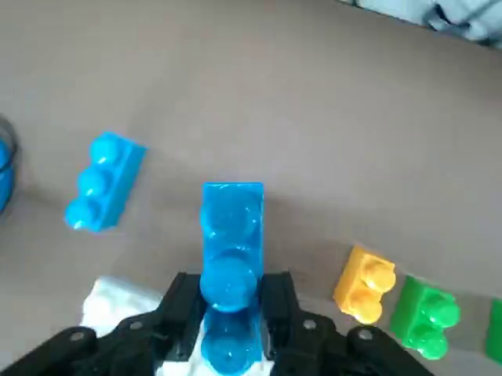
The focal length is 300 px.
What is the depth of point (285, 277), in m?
0.136
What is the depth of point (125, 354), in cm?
8.7
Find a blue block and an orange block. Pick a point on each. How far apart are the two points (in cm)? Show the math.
Blue block: at (105, 183), depth ≈ 28.3 cm
Orange block: at (369, 276), depth ≈ 27.8 cm
Gap across the image ≈ 25.9 cm
Depth gap = 28.3 - 27.8 = 0.5 cm
Straight-line distance = √(gap across the image² + depth gap²) = √(25.9² + 0.5²) = 25.9 cm
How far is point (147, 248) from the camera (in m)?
0.332
